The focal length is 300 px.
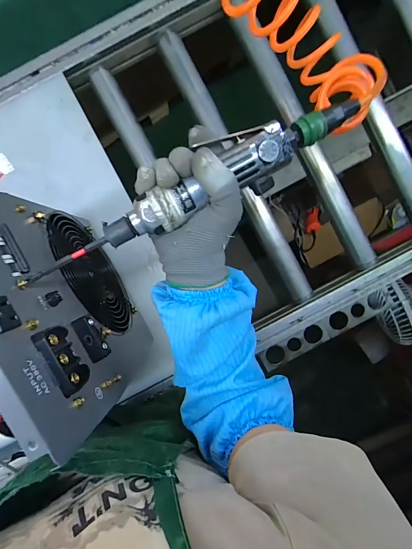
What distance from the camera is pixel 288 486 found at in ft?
0.703

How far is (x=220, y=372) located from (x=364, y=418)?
1.217 m

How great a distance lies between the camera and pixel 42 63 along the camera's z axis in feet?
1.816

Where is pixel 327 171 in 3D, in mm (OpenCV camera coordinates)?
(239, -202, 592)

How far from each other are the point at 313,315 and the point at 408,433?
87.5 cm

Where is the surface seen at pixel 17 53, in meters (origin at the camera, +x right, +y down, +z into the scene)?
(-0.354, -0.414, 0.566)

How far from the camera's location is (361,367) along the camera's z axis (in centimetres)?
121.3

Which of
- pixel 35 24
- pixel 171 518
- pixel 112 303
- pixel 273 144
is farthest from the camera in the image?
pixel 35 24

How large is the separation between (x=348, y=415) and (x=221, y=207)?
4.418 feet

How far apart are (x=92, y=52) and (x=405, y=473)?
1.560 meters

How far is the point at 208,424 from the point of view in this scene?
0.313 metres

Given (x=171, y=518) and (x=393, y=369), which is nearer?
(x=171, y=518)

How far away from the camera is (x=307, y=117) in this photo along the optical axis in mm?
268

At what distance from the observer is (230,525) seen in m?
0.185

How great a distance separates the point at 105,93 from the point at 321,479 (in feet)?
2.187

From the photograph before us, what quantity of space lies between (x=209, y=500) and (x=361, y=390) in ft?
4.071

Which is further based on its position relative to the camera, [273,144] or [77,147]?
[77,147]

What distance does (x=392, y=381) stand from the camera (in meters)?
1.152

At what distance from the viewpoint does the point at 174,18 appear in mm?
566

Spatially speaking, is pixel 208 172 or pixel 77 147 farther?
pixel 77 147

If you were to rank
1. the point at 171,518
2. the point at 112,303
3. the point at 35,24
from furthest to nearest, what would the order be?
the point at 35,24
the point at 112,303
the point at 171,518

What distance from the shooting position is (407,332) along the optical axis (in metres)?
0.752

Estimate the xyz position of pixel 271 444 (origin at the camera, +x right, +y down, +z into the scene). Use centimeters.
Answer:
(5.5, 14.2, 25.3)
